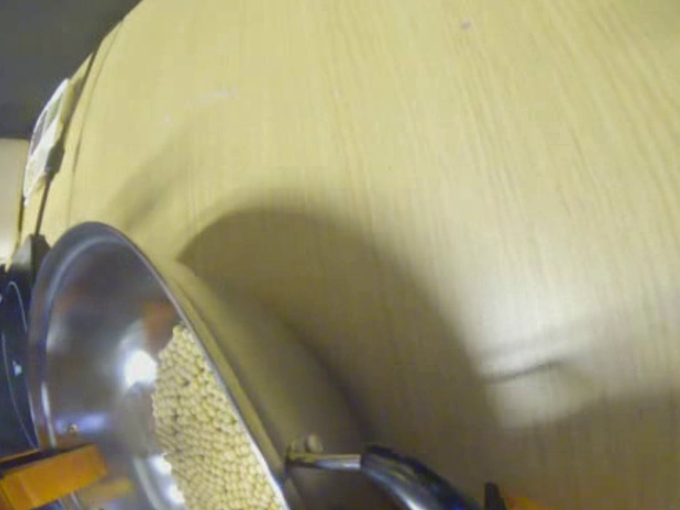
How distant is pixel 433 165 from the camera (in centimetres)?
16.3

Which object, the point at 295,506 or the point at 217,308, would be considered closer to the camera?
the point at 295,506

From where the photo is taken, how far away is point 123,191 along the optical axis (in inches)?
12.78

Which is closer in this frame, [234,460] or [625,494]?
[625,494]

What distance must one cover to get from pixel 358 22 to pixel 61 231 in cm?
39.6

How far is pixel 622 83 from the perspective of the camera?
122mm

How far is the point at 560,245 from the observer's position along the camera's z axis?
0.429ft

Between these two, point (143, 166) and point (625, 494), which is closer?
point (625, 494)

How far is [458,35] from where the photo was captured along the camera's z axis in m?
0.165

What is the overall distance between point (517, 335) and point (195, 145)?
0.747 feet

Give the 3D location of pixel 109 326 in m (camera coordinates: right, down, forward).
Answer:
(-0.140, 0.042, 0.237)

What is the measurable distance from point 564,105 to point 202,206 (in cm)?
19.6

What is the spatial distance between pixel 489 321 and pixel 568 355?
0.030 meters

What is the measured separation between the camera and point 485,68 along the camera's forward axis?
15.5 cm

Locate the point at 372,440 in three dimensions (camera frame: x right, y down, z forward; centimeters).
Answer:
(1.1, 8.4, 16.4)

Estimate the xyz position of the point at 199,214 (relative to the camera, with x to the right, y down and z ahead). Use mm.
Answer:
(-82, -28, 250)

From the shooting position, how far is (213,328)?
11.8 cm

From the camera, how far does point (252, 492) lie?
0.198 meters

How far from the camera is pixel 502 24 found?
0.153m

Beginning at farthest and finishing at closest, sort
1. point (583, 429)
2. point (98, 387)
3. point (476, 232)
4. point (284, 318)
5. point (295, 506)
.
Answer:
point (98, 387), point (284, 318), point (476, 232), point (583, 429), point (295, 506)

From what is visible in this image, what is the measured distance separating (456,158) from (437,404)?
0.341 ft

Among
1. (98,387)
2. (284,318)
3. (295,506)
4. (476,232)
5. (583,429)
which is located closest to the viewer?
(295,506)
